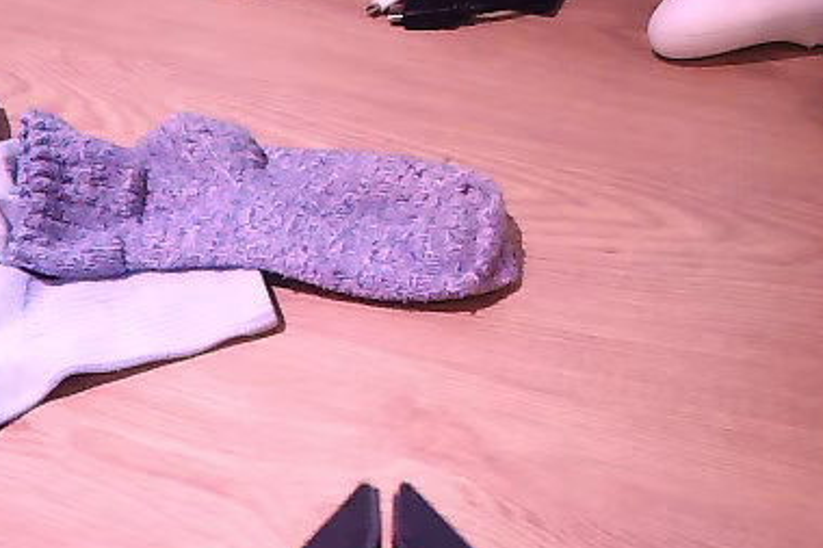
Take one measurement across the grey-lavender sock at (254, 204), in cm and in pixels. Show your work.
Physical size ≈ 20.8 cm
Opposite edges: (16, 188), (509, 223)
Size in pixels = √((509 − 16)² + (223 − 188)²) = 494 px
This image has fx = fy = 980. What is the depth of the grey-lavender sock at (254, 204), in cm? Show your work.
Depth = focal length × physical size / size in pixels = 980 × 20.8 / 494 = 41.3 cm
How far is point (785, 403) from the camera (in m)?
0.365
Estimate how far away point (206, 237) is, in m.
0.421
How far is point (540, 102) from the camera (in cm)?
49.8
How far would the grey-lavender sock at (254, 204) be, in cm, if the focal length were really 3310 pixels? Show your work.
Depth = focal length × physical size / size in pixels = 3310 × 20.8 / 494 = 139.4 cm
